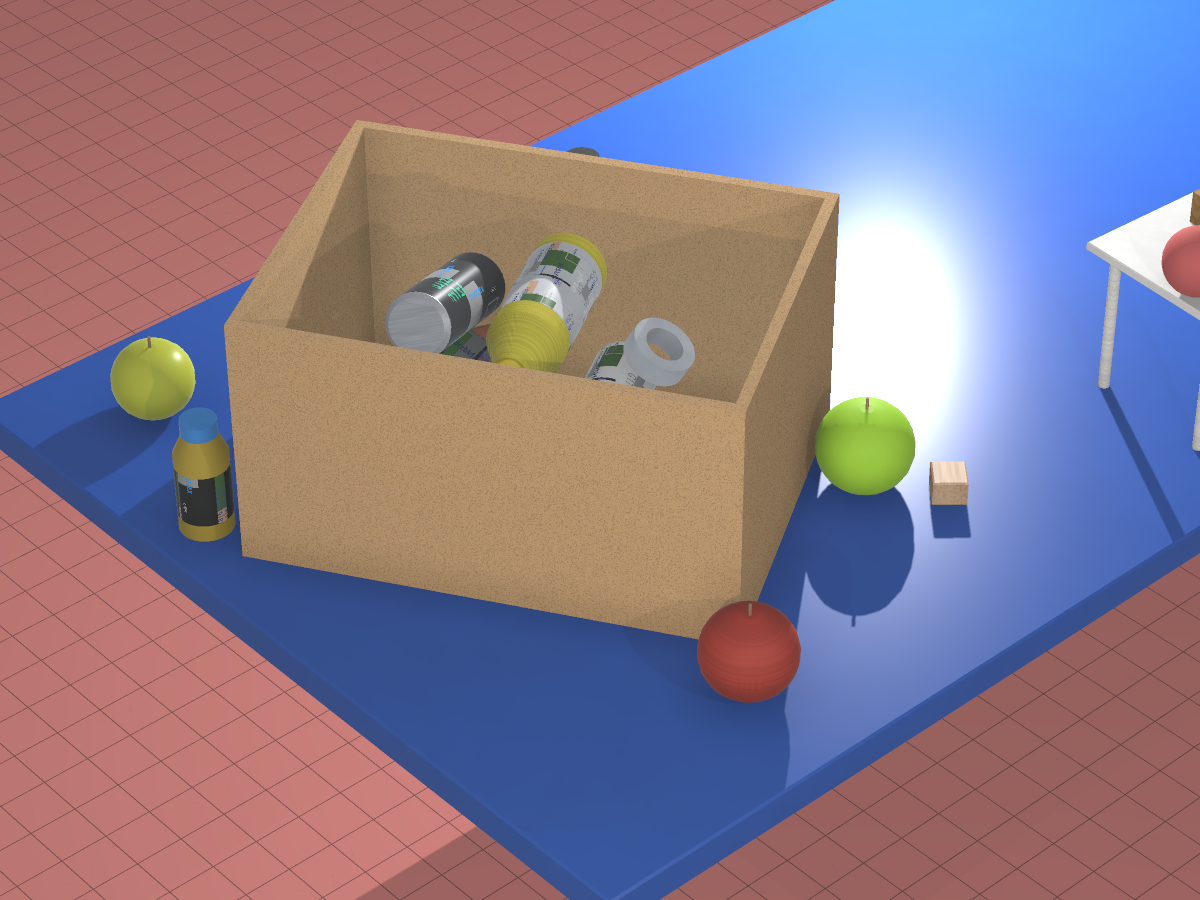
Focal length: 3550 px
What depth would a depth sensor at the camera report for the block at (948, 483) (m)? Tell me briefly.
The block at (948, 483) is at a depth of 2.81 metres.
camera to the bottle at (547, 304) distance pls
Measure in m. Tell me briefly.
The bottle at (547, 304) is at a depth of 2.73 metres.
Estimate how far from the lens point (665, 732) is. Measure in m. Tell me briefly.
The camera is separated from point (665, 732) by 2.61 metres.
Compute the depth of point (806, 856) in camera coordinates. Measure in m. Tell me briefly.
Looking through the camera, point (806, 856) is about 3.65 metres away.
Determine whether point (787, 438) is positioned farther from the camera than point (286, 32). (yes/no)
no
how far past point (873, 820) is point (365, 104), depth-wise
Measure in m. Tell me briefly.
The additional distance from the camera to point (365, 104), beyond point (873, 820), is 1.13 metres.
What's the distance between point (365, 104) and point (665, 732) (m)? Tell me briefly.
The direct distance between point (365, 104) and point (665, 732) works out to 2.35 metres.
what is distance of point (186, 437) to the camera
Measure in m. Tell me briefly.
The z-distance from the camera to point (186, 437) is 2.74 metres.
